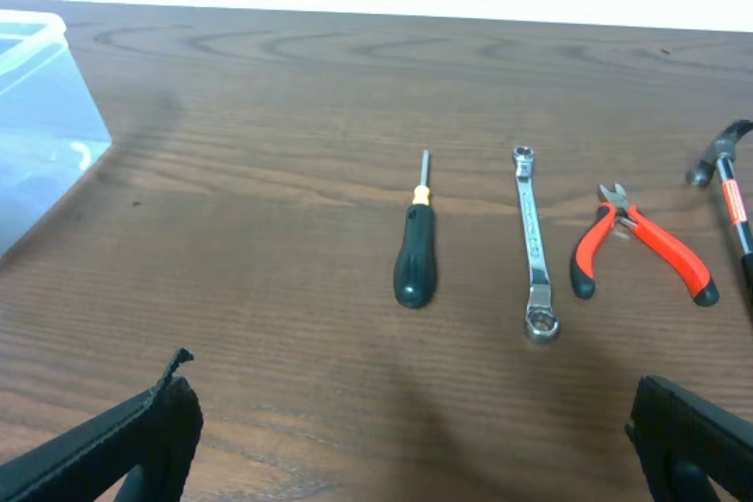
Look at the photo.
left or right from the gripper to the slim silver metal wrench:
Right
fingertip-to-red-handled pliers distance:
26.0cm
